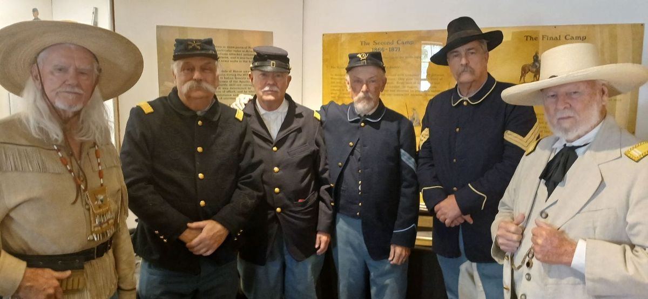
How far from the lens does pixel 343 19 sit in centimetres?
362

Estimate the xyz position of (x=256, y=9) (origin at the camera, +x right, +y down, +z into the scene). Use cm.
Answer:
(-64, -133, 364)

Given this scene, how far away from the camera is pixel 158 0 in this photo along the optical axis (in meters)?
3.37

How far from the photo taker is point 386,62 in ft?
11.5

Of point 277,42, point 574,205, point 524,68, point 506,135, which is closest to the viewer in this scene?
point 574,205

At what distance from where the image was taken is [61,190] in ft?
4.59

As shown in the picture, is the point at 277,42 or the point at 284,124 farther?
the point at 277,42

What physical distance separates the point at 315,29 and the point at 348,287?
2.45 m

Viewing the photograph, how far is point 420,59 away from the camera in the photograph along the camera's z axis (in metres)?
3.41

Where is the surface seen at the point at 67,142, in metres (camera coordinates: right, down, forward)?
(-1.00, -0.03, 1.49)

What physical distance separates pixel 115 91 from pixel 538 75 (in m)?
3.06

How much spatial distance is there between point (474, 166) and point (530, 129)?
1.11 feet

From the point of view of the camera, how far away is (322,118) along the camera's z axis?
251 centimetres

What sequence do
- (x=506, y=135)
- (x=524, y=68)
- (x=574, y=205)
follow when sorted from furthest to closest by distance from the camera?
1. (x=524, y=68)
2. (x=506, y=135)
3. (x=574, y=205)

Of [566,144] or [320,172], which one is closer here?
[566,144]

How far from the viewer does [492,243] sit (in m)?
2.07

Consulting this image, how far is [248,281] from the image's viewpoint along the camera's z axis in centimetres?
238

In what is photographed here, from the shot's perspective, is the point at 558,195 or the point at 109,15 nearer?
the point at 558,195

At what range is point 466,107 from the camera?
2.16m

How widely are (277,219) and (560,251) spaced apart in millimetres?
1455

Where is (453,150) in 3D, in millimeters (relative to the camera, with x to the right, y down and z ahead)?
(742, 5, 2189)

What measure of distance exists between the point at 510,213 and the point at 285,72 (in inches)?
58.2

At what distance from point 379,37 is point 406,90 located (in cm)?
55
